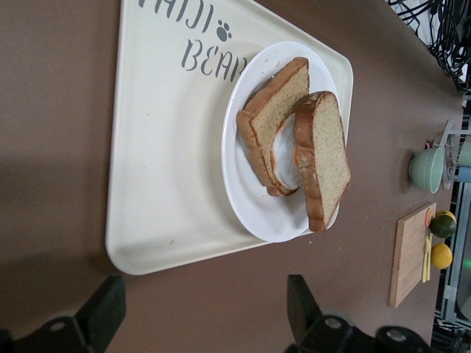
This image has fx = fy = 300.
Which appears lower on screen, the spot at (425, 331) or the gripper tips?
the spot at (425, 331)
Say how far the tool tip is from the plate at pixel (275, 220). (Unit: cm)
22.2
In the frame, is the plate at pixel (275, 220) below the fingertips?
no
